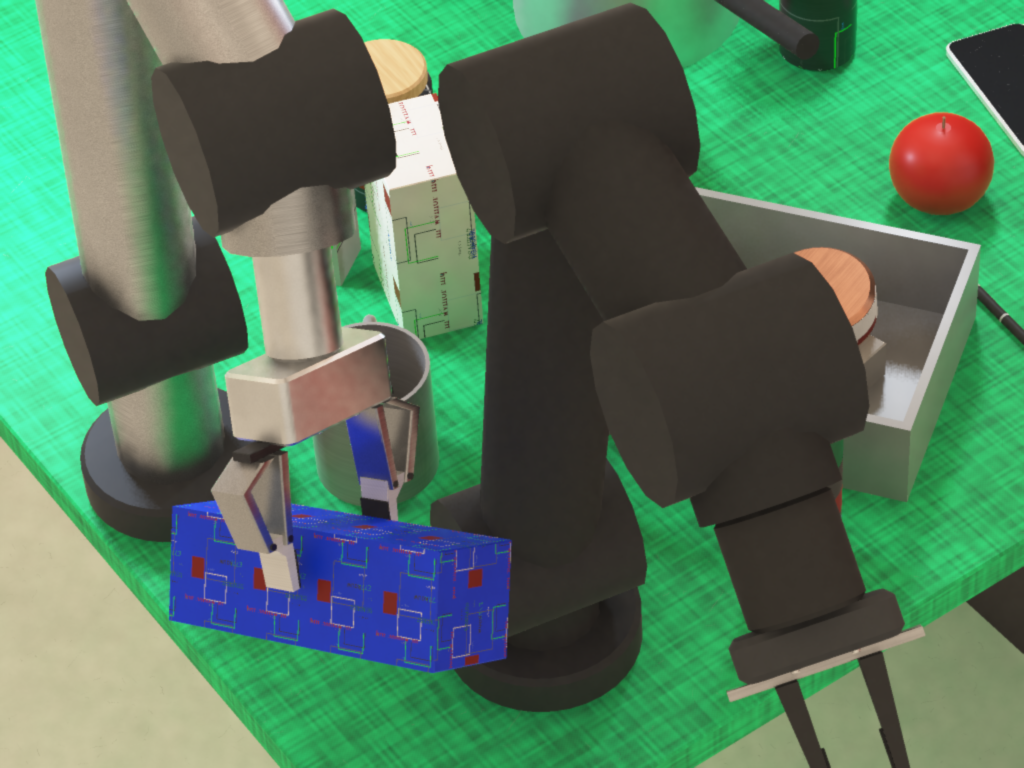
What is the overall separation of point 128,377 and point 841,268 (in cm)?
54.2

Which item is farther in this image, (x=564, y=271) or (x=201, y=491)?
(x=201, y=491)

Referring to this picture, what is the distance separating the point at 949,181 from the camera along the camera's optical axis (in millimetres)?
2513

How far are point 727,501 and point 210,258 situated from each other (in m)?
0.644

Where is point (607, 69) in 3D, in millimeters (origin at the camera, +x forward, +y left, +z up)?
(1792, -53, 173)

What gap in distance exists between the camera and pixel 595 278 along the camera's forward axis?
5.796ft

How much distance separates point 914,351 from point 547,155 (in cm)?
74.2

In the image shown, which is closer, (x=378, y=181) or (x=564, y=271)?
(x=564, y=271)

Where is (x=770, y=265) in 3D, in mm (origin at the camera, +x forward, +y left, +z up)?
(1744, -138, 63)

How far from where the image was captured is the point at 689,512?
2.358 m

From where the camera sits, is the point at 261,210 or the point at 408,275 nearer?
the point at 261,210

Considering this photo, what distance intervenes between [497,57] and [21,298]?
2.784 feet

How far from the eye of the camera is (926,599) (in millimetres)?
2290

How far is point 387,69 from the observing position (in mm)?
2526

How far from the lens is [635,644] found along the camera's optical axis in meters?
2.247

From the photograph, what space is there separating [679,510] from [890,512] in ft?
0.499

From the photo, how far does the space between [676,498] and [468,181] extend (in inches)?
9.83

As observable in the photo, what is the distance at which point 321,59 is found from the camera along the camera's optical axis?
186.1cm

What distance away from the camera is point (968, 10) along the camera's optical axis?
107.81 inches

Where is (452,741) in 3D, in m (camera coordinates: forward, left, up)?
(2.223, 0.041, -0.244)

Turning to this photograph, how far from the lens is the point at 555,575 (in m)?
2.163
